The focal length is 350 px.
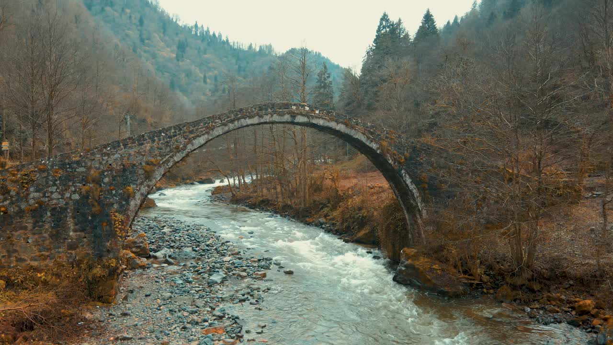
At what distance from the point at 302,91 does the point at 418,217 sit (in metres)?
11.2

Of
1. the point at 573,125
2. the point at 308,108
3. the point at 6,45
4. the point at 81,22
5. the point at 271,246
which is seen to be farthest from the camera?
the point at 81,22

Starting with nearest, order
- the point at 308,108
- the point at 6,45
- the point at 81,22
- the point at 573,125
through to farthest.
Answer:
1. the point at 573,125
2. the point at 308,108
3. the point at 6,45
4. the point at 81,22

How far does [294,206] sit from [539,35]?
590 inches

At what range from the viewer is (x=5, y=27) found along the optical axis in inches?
911

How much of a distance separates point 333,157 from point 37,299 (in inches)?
708

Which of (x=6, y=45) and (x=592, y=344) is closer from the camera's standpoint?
(x=592, y=344)

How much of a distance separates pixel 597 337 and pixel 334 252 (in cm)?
869

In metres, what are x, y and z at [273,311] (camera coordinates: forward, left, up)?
(8.82, 0.84, -3.51)

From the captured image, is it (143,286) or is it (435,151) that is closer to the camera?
(143,286)

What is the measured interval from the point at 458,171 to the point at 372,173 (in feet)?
48.4

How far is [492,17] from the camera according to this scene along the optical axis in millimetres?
47938

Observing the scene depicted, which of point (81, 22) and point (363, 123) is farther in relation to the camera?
point (81, 22)

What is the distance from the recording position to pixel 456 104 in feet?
41.6

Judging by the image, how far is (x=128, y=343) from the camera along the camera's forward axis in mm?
6906

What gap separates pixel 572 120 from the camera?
30.4ft

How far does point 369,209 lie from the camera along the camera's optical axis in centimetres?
1616

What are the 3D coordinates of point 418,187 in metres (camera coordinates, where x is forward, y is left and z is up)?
(12.49, -4.00, -0.52)

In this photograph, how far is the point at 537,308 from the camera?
341 inches

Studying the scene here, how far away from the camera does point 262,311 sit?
8812 mm

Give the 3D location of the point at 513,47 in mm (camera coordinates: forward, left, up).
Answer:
(19422, -11514, 6935)

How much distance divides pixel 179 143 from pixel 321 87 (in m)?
35.5

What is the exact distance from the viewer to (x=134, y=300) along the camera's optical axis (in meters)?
8.74
